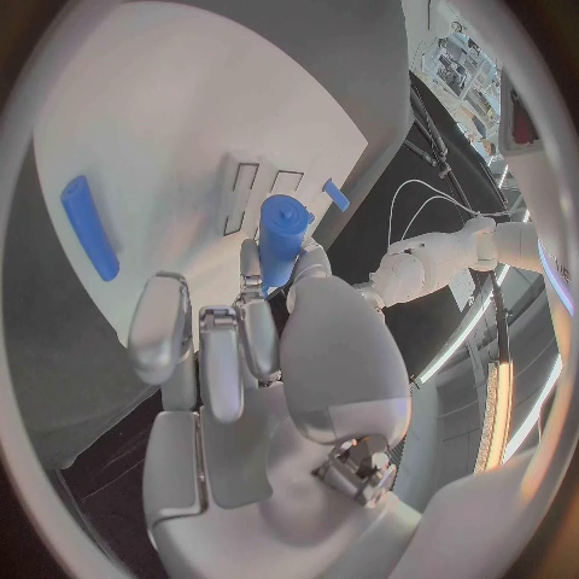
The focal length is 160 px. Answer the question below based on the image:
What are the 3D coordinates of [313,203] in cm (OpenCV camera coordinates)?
(4.7, -10.9, 24.3)

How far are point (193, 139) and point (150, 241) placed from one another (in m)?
0.061

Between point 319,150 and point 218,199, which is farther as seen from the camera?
point 319,150

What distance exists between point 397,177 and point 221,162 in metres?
0.732

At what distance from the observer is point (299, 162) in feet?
0.493

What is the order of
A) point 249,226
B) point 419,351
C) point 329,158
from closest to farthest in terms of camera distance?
point 249,226 → point 329,158 → point 419,351

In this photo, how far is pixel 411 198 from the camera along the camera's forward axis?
1.710ft

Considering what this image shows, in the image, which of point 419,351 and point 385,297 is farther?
point 419,351

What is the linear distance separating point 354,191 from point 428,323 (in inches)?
36.34

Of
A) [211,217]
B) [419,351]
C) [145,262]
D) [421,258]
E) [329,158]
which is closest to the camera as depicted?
[145,262]

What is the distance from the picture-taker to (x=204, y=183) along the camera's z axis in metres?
0.094

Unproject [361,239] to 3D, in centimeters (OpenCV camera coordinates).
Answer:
(36.1, -18.5, 69.5)

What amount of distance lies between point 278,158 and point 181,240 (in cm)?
9.8

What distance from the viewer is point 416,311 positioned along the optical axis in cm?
82.1

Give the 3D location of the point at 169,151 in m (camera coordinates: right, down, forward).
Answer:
(-0.060, -0.058, 0.062)

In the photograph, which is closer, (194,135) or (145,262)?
(194,135)

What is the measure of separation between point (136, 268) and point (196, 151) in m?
0.077

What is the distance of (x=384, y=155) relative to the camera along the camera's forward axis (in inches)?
14.35

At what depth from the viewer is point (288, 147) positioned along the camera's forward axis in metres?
0.125

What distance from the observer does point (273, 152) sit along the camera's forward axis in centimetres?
11.8

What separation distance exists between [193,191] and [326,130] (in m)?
0.143

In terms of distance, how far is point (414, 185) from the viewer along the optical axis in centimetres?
50.0

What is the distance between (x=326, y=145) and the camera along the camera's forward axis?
15.8 cm
